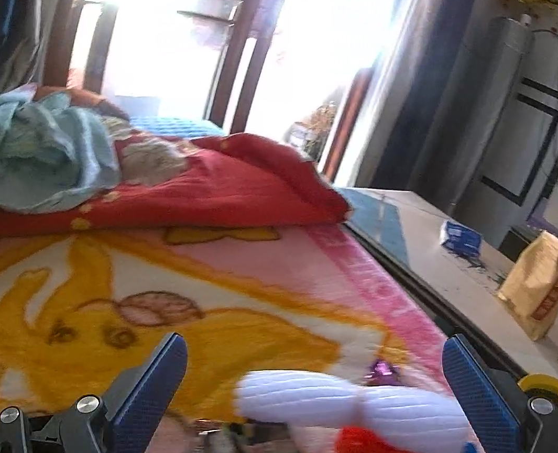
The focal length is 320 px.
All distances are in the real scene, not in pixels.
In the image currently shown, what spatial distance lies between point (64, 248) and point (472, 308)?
0.846 meters

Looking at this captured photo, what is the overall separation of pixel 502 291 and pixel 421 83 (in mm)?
1408

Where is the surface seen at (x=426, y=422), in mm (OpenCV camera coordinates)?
(85, 116, 151)

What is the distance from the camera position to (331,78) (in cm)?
257.4

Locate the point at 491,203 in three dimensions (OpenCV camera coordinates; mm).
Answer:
(1619, -206, 2085)

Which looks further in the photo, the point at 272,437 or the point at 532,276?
the point at 532,276

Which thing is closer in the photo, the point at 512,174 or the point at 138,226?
the point at 138,226

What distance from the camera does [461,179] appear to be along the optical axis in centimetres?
200.7

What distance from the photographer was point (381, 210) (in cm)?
113.3

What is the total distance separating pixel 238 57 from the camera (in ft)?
4.622

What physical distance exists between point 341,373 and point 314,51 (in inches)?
101.28

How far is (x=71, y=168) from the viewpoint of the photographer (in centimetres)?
35.6

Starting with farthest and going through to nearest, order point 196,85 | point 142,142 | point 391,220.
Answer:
point 196,85 > point 391,220 > point 142,142

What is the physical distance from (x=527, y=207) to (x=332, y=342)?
2.356 meters

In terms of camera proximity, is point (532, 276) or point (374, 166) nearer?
point (532, 276)

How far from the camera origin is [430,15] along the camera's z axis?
1406 millimetres

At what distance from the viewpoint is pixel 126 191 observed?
0.387m

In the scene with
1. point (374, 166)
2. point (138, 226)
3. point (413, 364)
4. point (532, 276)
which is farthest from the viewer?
point (374, 166)

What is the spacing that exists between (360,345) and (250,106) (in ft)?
5.067

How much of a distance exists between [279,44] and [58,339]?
241.8cm

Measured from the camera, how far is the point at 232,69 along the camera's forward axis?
1.430 meters

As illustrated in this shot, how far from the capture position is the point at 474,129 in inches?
73.45

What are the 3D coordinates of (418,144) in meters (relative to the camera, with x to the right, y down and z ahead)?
(0.918, -0.564, 1.972)
